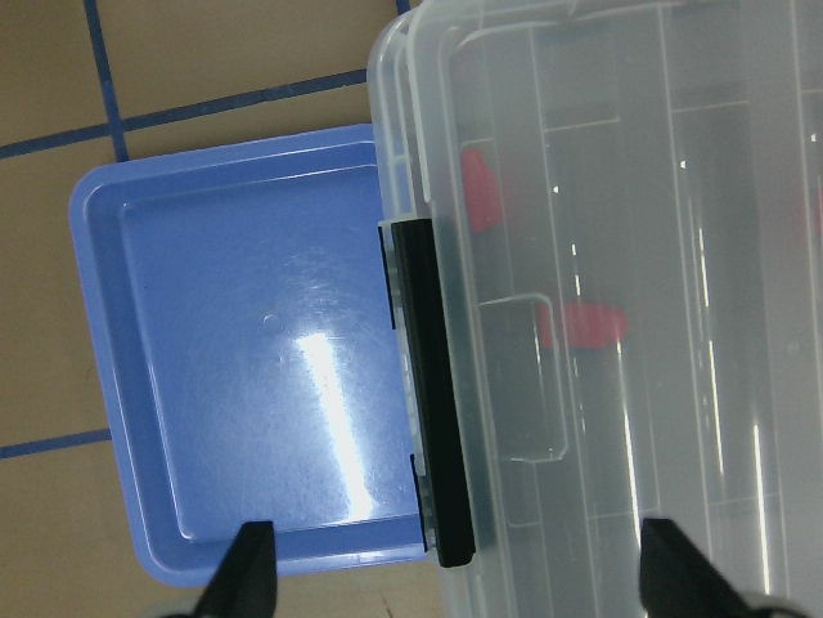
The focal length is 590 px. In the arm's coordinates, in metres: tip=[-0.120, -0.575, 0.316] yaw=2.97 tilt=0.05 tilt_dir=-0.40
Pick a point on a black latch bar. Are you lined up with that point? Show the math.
Black latch bar: pixel (431, 399)
Spot straight below the gripper: (452, 398)
Gap right in the image ~ -0.011 m
Gap up in the image ~ -0.001 m
Image right, in the arm's axes = (cos(yaw), sin(yaw)) = (cos(2.97), sin(2.97)) = (-0.985, 0.171)
Image up, in the arm's axes = (-sin(yaw), cos(yaw)) = (-0.171, -0.985)
Move = gap right * image right + gap up * image up = -0.011 * (-0.985, 0.171) + (-0.001) * (-0.171, -0.985) = (0.011, -0.001) m
Target = tip + move = (-0.120, -0.575) + (0.011, -0.001) = (-0.109, -0.576) m
Distance to move = sqrt(0.011**2 + (-0.001)**2) = 0.011 m
Lined up (within 0.02 m)? 0.011 < 0.02, so yes
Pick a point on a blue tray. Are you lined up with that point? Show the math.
Blue tray: pixel (244, 386)
Spot straight below the gripper: (452, 398)
Gap right in the image ~ -0.165 m
Gap up in the image ~ -0.032 m (as if seen from straight overhead; perspective puts the point's pixel above the landing spot)
Image right, in the arm's axes = (cos(yaw), sin(yaw)) = (cos(2.97), sin(2.97)) = (-0.985, 0.171)
Image up, in the arm's axes = (-sin(yaw), cos(yaw)) = (-0.171, -0.985)
Move = gap right * image right + gap up * image up = -0.165 * (-0.985, 0.171) + (-0.032) * (-0.171, -0.985) = (0.168, 0.003) m
Target = tip + move = (-0.120, -0.575) + (0.168, 0.003) = (0.048, -0.572) m
Distance to move = sqrt(0.168**2 + 0.003**2) = 0.168 m
Lined up (within 0.02 m)? 0.168 >= 0.02, so no
